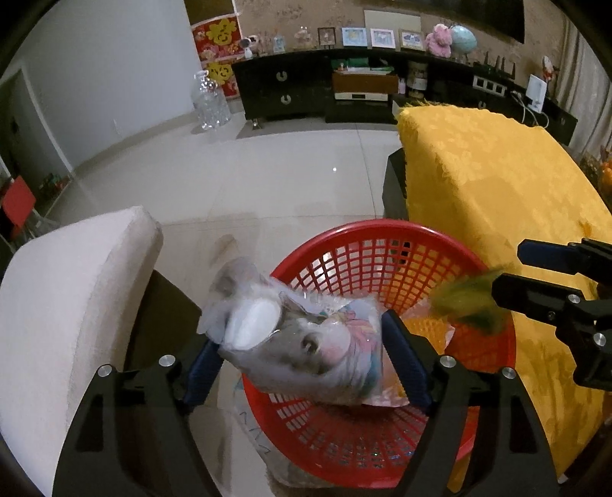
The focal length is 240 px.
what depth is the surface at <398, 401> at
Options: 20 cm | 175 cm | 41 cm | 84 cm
20 cm
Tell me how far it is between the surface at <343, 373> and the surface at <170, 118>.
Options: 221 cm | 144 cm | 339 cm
221 cm
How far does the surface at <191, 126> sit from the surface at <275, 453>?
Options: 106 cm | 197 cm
197 cm
